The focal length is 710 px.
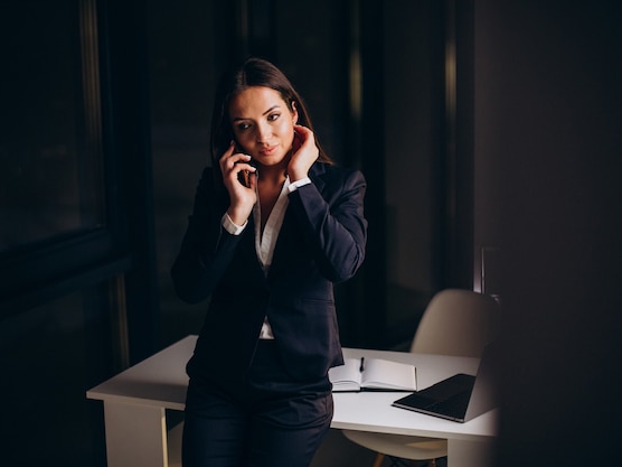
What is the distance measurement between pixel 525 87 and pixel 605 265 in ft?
0.29

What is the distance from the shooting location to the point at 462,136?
4.86 m

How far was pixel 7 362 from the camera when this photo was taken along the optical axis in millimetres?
2348

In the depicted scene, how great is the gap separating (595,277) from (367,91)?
4.06 m

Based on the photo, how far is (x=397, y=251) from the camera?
4645 mm

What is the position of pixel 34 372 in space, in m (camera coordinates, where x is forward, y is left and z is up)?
(2.50, 0.97, -0.49)

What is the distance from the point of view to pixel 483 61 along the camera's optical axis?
33 cm

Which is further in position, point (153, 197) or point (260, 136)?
point (153, 197)

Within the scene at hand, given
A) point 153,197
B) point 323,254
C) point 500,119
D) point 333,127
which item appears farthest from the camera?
point 333,127

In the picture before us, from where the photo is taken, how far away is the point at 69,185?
8.89 feet

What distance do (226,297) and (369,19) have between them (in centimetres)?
284

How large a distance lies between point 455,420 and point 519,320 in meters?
1.59

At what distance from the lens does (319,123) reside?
13.5 feet

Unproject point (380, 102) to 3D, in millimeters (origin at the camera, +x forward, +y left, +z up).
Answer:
(4361, -429, 803)

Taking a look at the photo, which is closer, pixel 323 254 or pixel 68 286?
pixel 323 254

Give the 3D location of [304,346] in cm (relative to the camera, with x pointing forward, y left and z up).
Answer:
(177, 2, -28)

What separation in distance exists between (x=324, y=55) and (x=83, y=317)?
212 cm

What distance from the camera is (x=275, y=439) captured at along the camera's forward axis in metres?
1.69

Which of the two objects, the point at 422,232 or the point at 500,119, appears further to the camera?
the point at 422,232

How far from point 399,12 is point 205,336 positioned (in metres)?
3.18

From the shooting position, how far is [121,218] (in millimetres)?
3019

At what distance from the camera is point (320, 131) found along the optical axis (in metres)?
4.14

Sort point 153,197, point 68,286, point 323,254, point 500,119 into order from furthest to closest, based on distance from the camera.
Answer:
1. point 153,197
2. point 68,286
3. point 323,254
4. point 500,119
